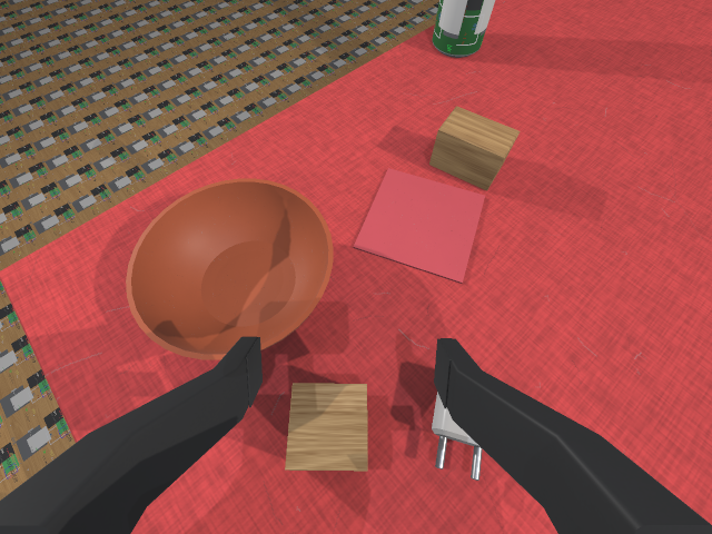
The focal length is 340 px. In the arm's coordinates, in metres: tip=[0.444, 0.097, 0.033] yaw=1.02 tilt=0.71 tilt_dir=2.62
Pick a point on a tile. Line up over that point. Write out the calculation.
Tile: at (422, 225)
Spot straight below the gripper: (351, 382)
Error right in the picture ≈ 0.055 m
Error up in the picture ≈ 0.117 m
Picture right, in the arm's axes = (cos(yaw), sin(yaw)) = (cos(1.02), sin(1.02)) = (0.523, 0.852)
Picture up, in the arm's axes = (-sin(yaw), cos(yaw)) = (-0.852, 0.523)
Move = error right · picture right + error up · picture up = 0.055 · (0.523, 0.852) + 0.117 · (-0.852, 0.523) = (-0.071, 0.108) m
New position = tip + move = (0.444, 0.097) + (-0.071, 0.108) = (0.373, 0.205) m
Distance to move = √((-0.071)² + 0.108²) = 0.129 m
Lined up before moving (within 0.02 m)? 0.129 ≥ 0.02, so no
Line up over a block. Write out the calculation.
Block: at (327, 427)
Spot straight below the gripper: (351, 382)
Error right in the picture ≈ -0.011 m
Error up in the picture ≈ -0.027 m
Picture right, in the arm's axes = (cos(yaw), sin(yaw)) = (cos(1.02), sin(1.02)) = (0.523, 0.852)
Picture up, in the arm's axes = (-sin(yaw), cos(yaw)) = (-0.852, 0.523)
Move = error right · picture right + error up · picture up = -0.011 · (0.523, 0.852) + (-0.027) · (-0.852, 0.523) = (0.017, -0.023) m
New position = tip + move = (0.444, 0.097) + (0.017, -0.023) = (0.461, 0.074) m
Distance to move = √(0.017² + (-0.023)²) = 0.029 m
Lined up before moving (within 0.02 m)? 0.029 ≥ 0.02, so no
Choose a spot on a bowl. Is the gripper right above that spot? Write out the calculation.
Bowl: at (229, 267)
Spot straight below the gripper: (351, 382)
Error right in the picture ≈ -0.089 m
Error up in the picture ≈ 0.079 m
Picture right, in the arm's axes = (cos(yaw), sin(yaw)) = (cos(1.02), sin(1.02)) = (0.523, 0.852)
Picture up, in the arm's axes = (-sin(yaw), cos(yaw)) = (-0.852, 0.523)
Move = error right · picture right + error up · picture up = -0.089 · (0.523, 0.852) + 0.079 · (-0.852, 0.523) = (-0.114, -0.035) m
New position = tip + move = (0.444, 0.097) + (-0.114, -0.035) = (0.330, 0.062) m
Distance to move = √((-0.114)² + (-0.035)²) = 0.119 m
Lined up (within 0.02 m)? 0.119 ≥ 0.02, so no
